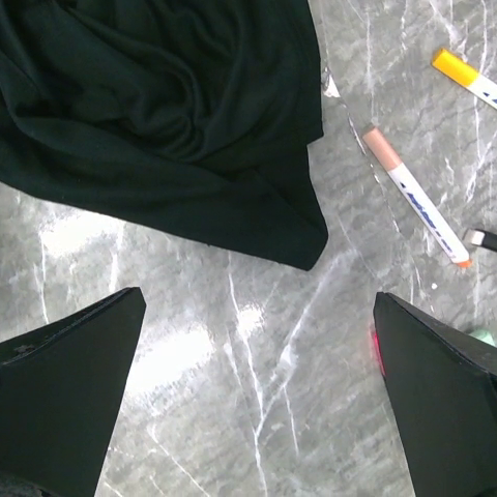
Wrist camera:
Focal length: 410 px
Operator: What is the Euclidean distance from the gripper fingertips to the yellow-capped marker @ column 444, row 61? (Unit: inches) Answer in JSON.
Robot: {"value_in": 8.8}
